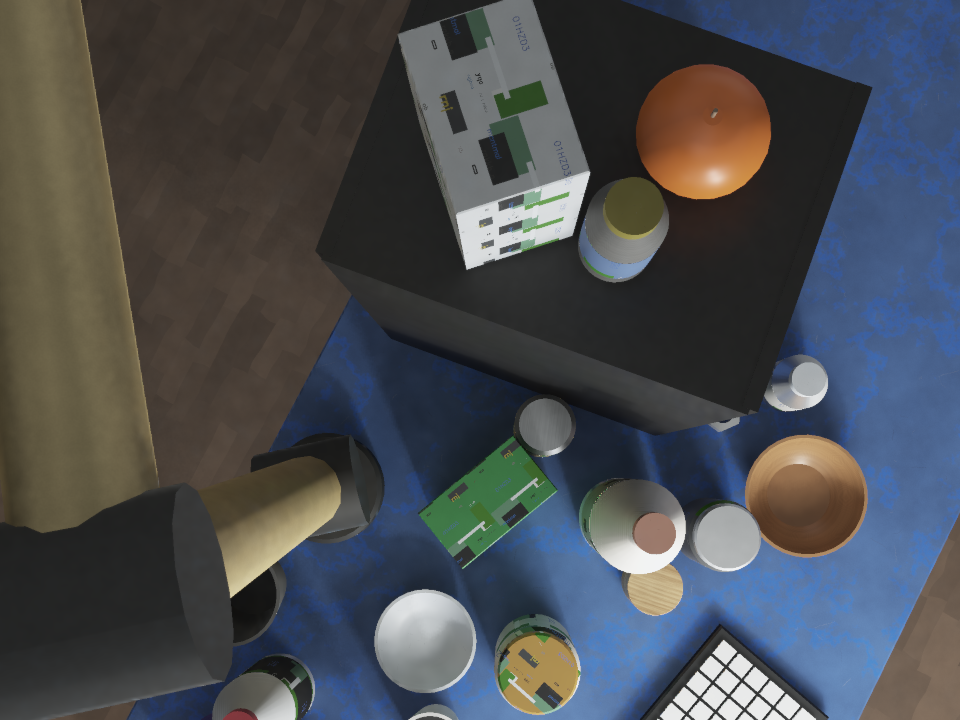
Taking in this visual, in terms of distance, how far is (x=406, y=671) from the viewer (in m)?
1.202

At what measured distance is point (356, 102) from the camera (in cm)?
209.4

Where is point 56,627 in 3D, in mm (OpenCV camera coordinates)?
(-153, 97, 463)

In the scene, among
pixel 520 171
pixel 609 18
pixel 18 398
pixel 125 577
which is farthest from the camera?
pixel 609 18

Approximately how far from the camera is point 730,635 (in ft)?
3.927

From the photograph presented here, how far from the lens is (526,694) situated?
3.576 feet

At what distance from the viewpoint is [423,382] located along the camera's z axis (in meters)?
1.237

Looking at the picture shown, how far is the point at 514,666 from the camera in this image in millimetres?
1092

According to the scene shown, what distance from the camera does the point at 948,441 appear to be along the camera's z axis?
1.222m

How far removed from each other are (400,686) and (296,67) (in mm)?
1225

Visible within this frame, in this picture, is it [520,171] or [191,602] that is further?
[520,171]

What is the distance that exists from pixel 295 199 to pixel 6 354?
1597 mm

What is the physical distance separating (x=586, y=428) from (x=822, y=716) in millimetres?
344

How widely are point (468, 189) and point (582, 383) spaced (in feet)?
1.224

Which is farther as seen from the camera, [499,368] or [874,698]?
[874,698]

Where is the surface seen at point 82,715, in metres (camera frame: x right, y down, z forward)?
(-0.627, 0.561, 2.019)

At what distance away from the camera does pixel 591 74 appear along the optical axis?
77.7cm
